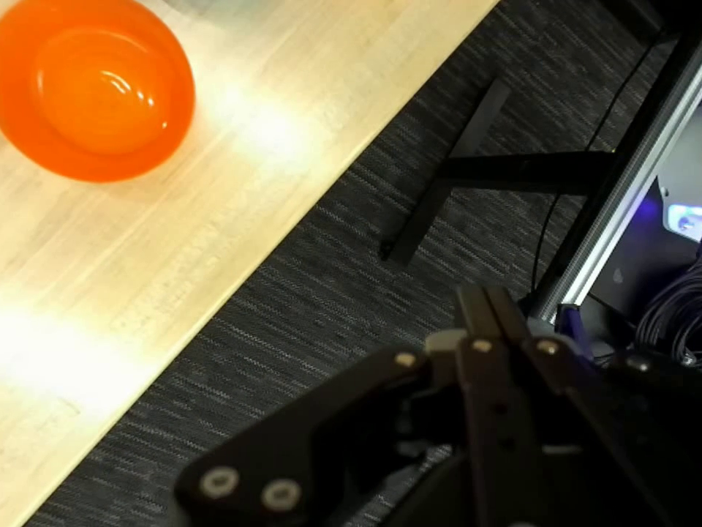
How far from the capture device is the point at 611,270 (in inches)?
25.17

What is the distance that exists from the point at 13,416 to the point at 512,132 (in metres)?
1.42

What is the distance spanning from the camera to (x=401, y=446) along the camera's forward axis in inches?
4.75

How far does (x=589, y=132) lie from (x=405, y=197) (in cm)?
61.7

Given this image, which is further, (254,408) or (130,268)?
(254,408)

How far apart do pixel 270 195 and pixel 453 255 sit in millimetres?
1215

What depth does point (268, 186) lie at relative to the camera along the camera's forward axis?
43.9 centimetres

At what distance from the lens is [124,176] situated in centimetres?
38.1

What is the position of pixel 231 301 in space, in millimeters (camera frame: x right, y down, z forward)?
(-318, 103, 1469)

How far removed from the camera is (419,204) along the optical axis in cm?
139.4

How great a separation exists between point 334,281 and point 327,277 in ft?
0.08

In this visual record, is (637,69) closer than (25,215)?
No

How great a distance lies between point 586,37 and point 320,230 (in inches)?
38.04

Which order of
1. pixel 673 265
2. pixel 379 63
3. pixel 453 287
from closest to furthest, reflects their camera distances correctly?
pixel 379 63 < pixel 673 265 < pixel 453 287

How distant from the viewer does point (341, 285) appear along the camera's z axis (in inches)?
60.34

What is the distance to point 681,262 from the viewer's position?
66.7cm

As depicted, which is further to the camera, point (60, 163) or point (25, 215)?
point (25, 215)

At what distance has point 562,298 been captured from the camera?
0.62m

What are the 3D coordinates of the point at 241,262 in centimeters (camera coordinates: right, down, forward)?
(-8.8, -0.1, 44.4)

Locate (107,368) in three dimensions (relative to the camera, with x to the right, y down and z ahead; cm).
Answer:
(-18.8, 8.2, 43.2)

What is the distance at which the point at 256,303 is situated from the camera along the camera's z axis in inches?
58.43

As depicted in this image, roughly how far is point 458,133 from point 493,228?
31.1 centimetres

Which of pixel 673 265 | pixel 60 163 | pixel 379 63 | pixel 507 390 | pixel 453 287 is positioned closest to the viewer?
pixel 507 390
